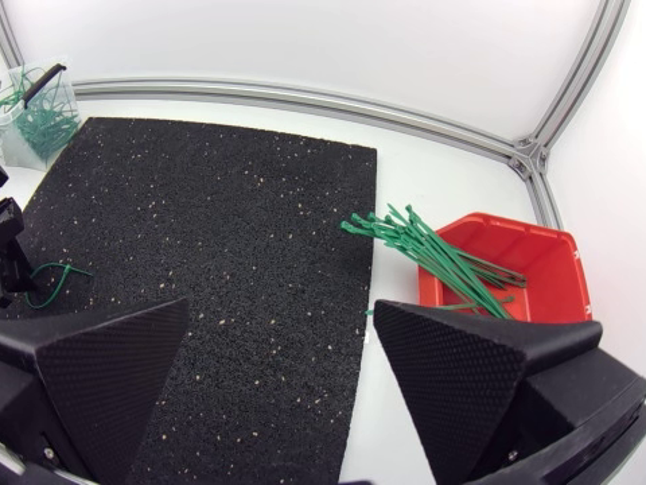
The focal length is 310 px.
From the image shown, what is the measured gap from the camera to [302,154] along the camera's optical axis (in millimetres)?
477

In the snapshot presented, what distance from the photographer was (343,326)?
1.159 ft

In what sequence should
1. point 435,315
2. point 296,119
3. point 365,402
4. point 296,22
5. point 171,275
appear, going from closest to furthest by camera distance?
1. point 435,315
2. point 365,402
3. point 171,275
4. point 296,22
5. point 296,119

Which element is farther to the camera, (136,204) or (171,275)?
(136,204)

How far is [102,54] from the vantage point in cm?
46.4

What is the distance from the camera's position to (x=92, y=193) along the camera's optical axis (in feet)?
1.27

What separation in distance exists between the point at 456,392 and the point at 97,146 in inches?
24.59

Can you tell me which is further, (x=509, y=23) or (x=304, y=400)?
(x=509, y=23)

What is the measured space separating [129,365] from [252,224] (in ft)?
1.12

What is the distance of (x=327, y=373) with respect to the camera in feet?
1.06

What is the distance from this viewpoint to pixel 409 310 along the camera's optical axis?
9.4cm

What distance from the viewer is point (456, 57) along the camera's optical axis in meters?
0.44

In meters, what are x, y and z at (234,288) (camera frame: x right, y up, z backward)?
(-0.105, -0.057, -0.356)

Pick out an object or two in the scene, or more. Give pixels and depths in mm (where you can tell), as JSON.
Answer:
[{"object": "red box", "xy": [540, 291], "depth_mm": 379}, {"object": "bin", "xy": [2, 121]}]

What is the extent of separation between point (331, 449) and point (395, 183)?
39.6 cm

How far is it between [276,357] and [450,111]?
546 millimetres

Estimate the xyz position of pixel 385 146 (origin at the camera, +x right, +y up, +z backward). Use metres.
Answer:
(0.117, 0.174, -0.534)

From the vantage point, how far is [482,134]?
0.56 meters
